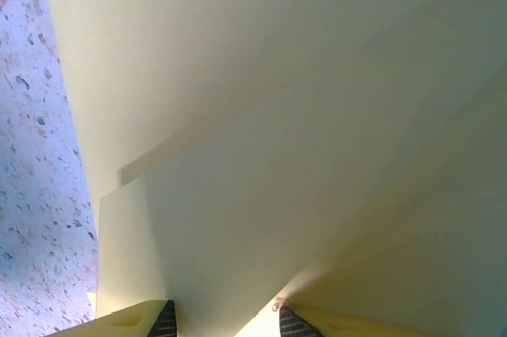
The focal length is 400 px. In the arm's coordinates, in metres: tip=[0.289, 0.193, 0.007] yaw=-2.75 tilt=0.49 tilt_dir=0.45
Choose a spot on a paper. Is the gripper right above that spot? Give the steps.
Paper: pixel (312, 76)
Where the gripper would land: (244, 309)
Error right in the picture ≈ 0.013 m
Error up in the picture ≈ 0.057 m
Picture right, in the arm's axes = (cos(yaw), sin(yaw)) = (cos(-2.75), sin(-2.75)) = (-0.924, -0.382)
Picture up, in the arm's axes = (-sin(yaw), cos(yaw)) = (0.382, -0.924)
Move = error right * picture right + error up * picture up = 0.013 * (-0.924, -0.382) + 0.057 * (0.382, -0.924) = (0.010, -0.058) m
Goal = tip + move = (0.289, 0.193) + (0.010, -0.058) = (0.299, 0.135) m
Length of the move = sqrt(0.010^2 + (-0.058)^2) = 0.059 m
Lined up (within 0.02 m)? 0.059 >= 0.02, so no
